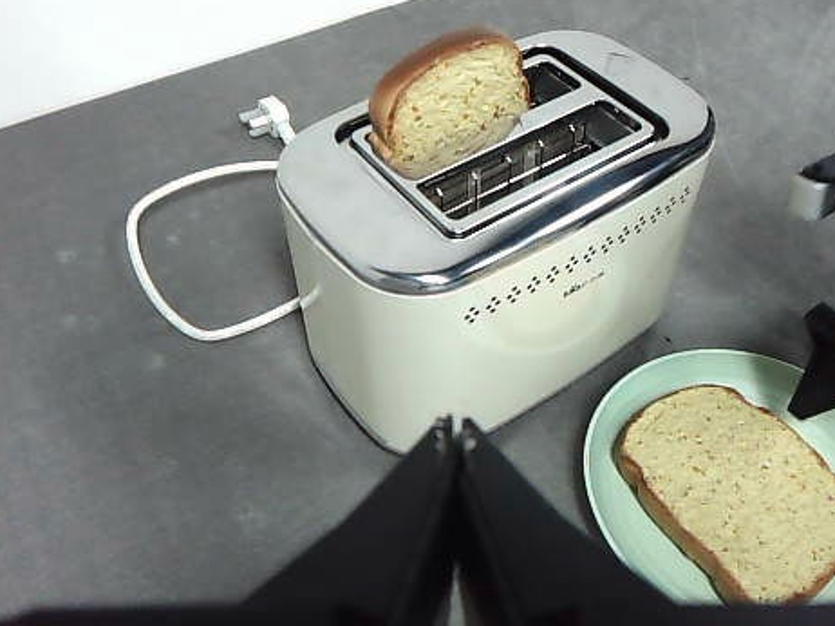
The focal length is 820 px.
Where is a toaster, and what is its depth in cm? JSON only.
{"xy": [463, 288], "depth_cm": 40.4}
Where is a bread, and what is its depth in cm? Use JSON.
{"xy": [727, 478], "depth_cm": 49.7}
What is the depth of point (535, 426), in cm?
54.7
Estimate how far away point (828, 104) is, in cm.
80.2
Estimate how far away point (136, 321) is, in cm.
61.3
